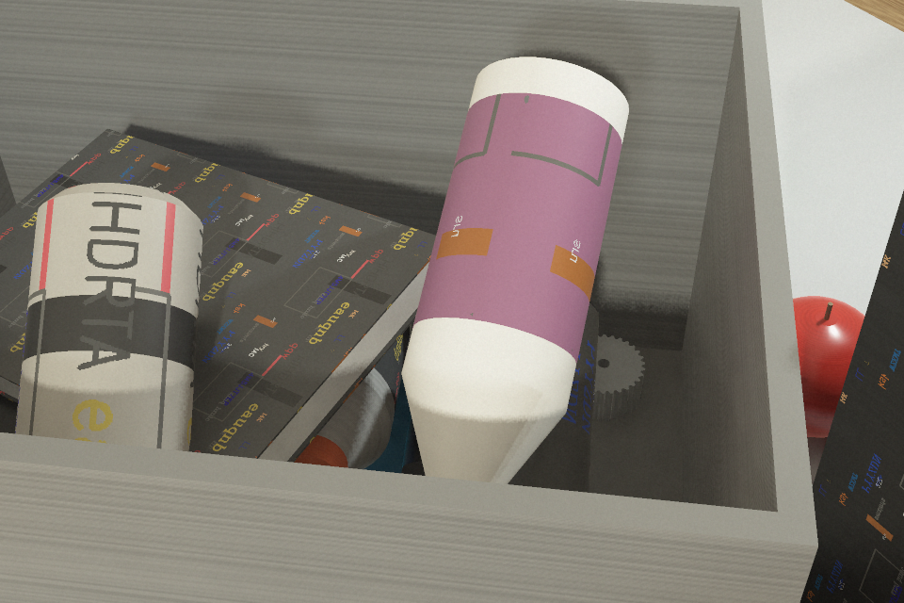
How far away does the bottle at <512, 267> sit from the point where this was shot?
(a) 21 centimetres
(b) 41 centimetres
Answer: b
Camera distance of the point at <679, 156>?
(a) 177 centimetres
(b) 309 centimetres
(c) 59 centimetres
(d) 102 centimetres
Answer: c
How far does the camera sit from the point at <616, 186>?
(a) 31 centimetres
(b) 60 centimetres
Answer: b
Looking at this photo, what's the depth of the jar at <112, 318>?
(a) 41 centimetres
(b) 24 centimetres
Answer: a
Compared to the point at <151, 538>, how much farther from the lens is the point at <737, 136>?
(a) 13 centimetres
(b) 30 centimetres
Answer: a
Give me the depth of the point at <683, 353>.
(a) 66 centimetres
(b) 242 centimetres
(c) 127 centimetres
Answer: a
Checking: how far is the point at <738, 35> from my camera right now?
(a) 17 centimetres
(b) 30 centimetres
(c) 52 centimetres
Answer: c
